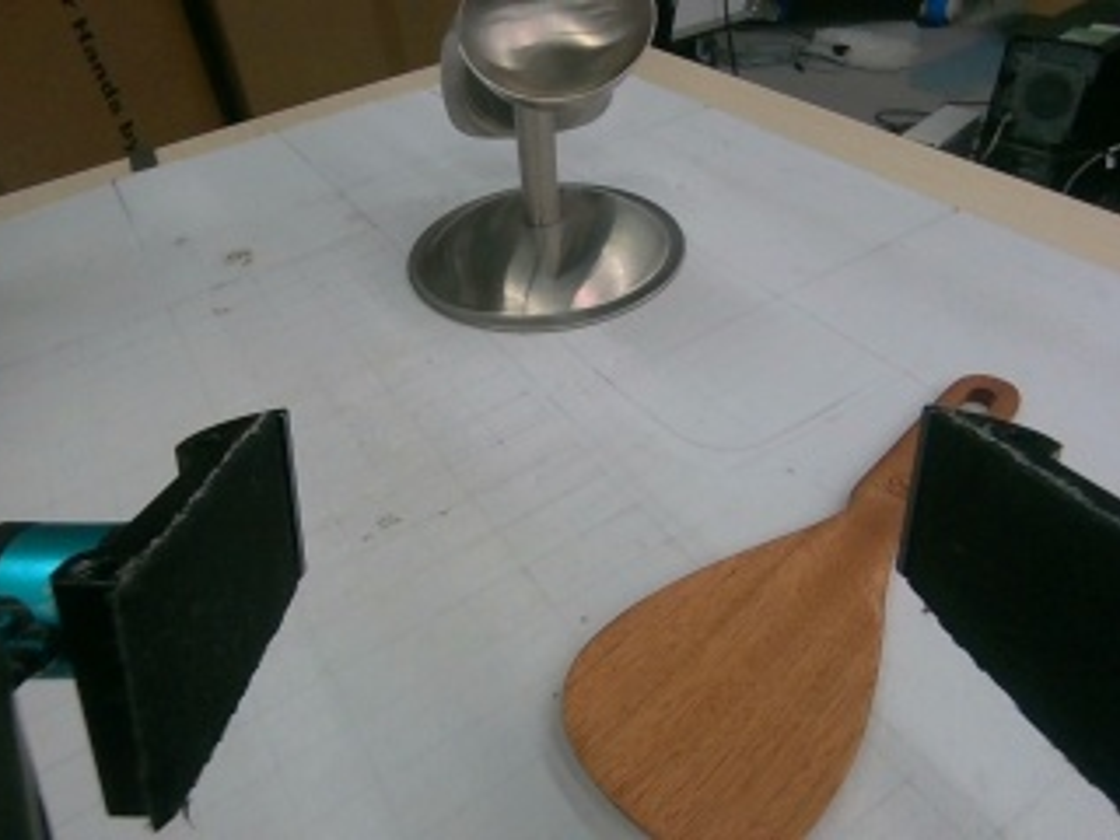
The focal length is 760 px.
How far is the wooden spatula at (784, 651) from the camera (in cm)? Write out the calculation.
Physical size ~ 6.6 cm
Opposite edges: (726, 560), (852, 757)
Size in pixels = sqrt((852 - 726)**2 + (757 - 560)**2) = 234 px
Distance from the camera = focal length * physical size / size in pixels = 760 * 6.6 / 234 = 21.4 cm
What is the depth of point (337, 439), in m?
0.319
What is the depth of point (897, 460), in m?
0.267
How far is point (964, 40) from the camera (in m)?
2.289
